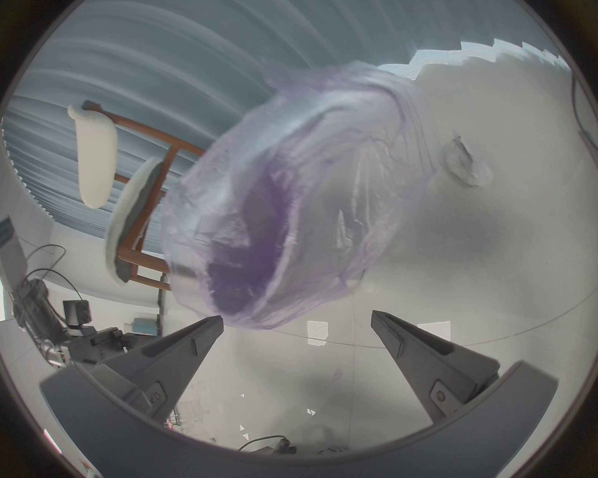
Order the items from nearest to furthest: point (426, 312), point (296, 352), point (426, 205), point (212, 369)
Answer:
point (426, 312) < point (426, 205) < point (296, 352) < point (212, 369)

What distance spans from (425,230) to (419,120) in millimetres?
281

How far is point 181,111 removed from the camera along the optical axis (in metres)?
0.479

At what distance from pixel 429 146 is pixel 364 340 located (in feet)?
1.414

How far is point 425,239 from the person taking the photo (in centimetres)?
25.4

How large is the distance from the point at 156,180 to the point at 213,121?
0.420m

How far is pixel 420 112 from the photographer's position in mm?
286

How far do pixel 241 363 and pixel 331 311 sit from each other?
388 millimetres

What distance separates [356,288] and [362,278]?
0.024 meters

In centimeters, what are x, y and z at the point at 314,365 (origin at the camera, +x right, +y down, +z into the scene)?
(3.4, 27.9, 30.2)

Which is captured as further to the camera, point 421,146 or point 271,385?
point 271,385

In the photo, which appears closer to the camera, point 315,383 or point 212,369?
point 315,383

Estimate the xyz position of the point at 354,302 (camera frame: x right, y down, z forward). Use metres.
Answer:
(0.114, 0.129, 0.307)

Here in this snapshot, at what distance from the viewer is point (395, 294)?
265 mm

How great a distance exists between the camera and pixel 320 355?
0.993 ft

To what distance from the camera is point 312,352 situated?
0.315 m

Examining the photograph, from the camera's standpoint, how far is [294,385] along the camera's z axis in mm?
308

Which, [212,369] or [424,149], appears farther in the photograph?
[212,369]

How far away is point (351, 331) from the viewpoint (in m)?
0.286

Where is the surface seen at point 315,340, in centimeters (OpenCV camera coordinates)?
(3.8, 22.4, 32.3)

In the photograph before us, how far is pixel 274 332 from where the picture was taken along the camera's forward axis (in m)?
0.404

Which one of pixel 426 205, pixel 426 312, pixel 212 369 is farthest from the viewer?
pixel 212 369

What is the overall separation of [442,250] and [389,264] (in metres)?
0.103
